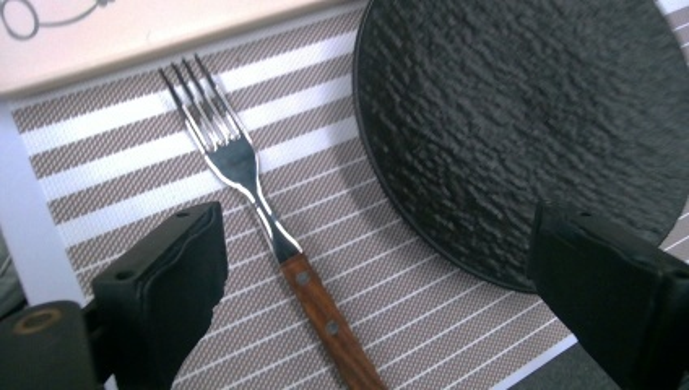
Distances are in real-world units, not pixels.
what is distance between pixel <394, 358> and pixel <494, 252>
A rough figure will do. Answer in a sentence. Taking depth into account, pixel <394, 358> and pixel <494, 252> are 7 cm apart.
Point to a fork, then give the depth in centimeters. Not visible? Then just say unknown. <268, 233>, 17 cm
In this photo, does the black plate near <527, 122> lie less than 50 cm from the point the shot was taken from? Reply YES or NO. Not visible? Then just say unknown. YES
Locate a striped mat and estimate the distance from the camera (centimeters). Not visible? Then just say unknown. <122, 155>, 17 cm
